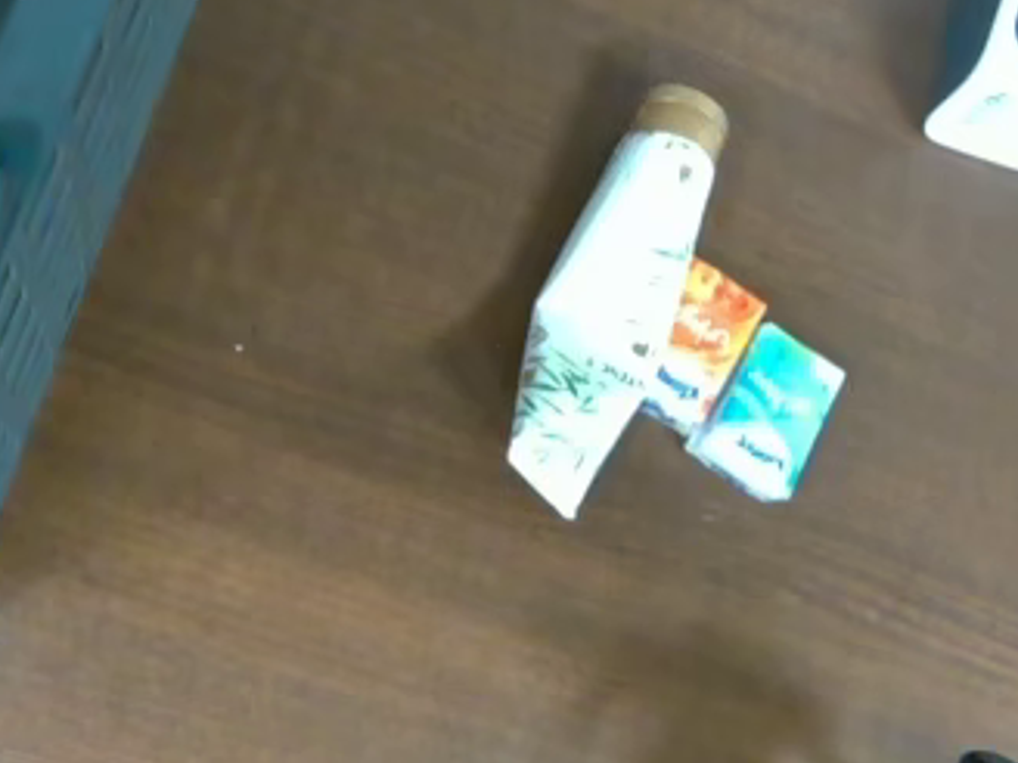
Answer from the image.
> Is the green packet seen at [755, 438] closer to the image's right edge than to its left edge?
yes
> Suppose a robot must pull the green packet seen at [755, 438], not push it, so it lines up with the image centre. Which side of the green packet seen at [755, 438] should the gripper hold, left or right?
left
